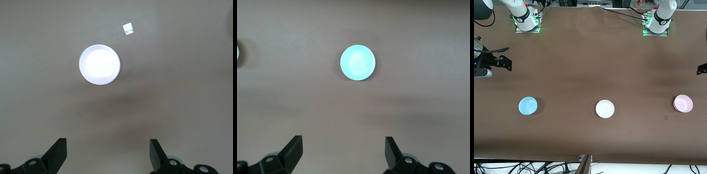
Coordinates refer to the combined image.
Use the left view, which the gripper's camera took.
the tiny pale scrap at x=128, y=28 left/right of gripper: right
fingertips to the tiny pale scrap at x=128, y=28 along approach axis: 11.3 inches
